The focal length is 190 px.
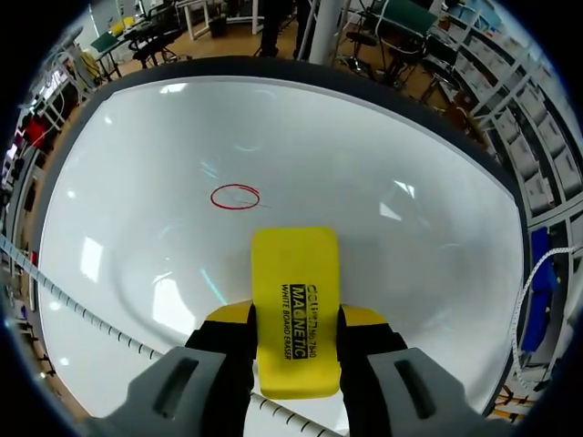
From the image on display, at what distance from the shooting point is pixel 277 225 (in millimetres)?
136

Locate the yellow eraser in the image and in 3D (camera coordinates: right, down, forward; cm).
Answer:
(295, 300), at (0.0, 3.9, 9.1)

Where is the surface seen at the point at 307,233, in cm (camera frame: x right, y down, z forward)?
(0.6, 0.5, 9.9)

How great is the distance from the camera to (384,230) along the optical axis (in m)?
0.143

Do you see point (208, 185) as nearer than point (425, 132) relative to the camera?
Yes

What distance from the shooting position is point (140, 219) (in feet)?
0.407

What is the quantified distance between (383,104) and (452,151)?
119 millimetres

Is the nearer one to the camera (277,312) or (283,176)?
(277,312)

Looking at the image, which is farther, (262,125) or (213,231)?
(262,125)

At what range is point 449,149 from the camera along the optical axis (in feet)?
0.615

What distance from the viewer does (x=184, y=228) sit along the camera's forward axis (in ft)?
0.418

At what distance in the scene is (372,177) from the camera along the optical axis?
156mm

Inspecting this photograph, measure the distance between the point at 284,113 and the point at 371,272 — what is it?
0.163 metres

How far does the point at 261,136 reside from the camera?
15.6 cm

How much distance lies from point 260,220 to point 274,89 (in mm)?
154

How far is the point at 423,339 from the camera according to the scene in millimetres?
120

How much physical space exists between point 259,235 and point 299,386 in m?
0.090

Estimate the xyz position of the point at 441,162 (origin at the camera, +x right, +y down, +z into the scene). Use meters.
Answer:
(0.176, -0.074, 0.176)
